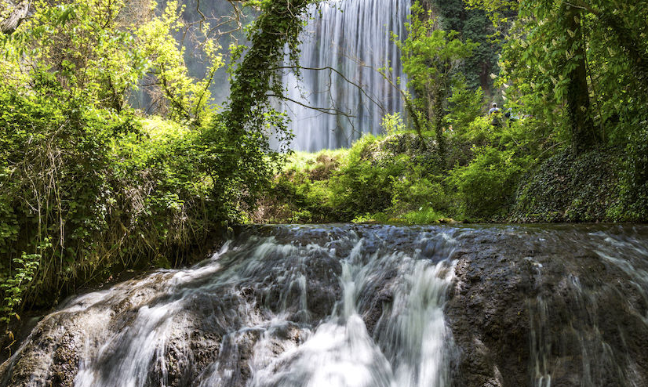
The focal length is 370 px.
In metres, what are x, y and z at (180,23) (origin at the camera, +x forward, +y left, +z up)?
(12.48, 4.80, 5.72)

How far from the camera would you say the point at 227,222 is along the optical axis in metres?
5.86

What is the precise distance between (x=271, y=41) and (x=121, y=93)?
3.16 metres

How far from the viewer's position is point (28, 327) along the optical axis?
3762mm

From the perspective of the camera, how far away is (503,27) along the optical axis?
61.7 feet

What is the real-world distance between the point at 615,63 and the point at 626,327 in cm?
540

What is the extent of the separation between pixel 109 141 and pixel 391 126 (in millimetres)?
11936

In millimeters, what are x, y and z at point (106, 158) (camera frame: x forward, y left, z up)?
(4404, 2540, 410)

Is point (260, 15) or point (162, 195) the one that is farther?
point (260, 15)

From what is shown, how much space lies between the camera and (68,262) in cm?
413

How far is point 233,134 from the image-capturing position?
6714 mm

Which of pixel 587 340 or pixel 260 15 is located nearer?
pixel 587 340

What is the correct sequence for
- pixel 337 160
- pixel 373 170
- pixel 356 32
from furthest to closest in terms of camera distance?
pixel 356 32 → pixel 337 160 → pixel 373 170

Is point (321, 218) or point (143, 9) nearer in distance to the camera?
point (321, 218)

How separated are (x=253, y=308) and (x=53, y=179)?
2474 millimetres

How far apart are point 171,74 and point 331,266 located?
1033 centimetres

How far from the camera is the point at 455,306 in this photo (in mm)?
3216

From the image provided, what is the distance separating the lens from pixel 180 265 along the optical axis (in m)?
5.28

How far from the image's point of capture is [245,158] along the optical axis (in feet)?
20.8

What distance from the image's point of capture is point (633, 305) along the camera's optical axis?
2853mm

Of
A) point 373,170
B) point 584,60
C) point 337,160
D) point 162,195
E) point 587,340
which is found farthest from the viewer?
point 337,160

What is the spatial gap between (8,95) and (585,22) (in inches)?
354

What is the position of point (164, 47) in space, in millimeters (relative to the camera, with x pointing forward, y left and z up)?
(11751, 5004, 4608)
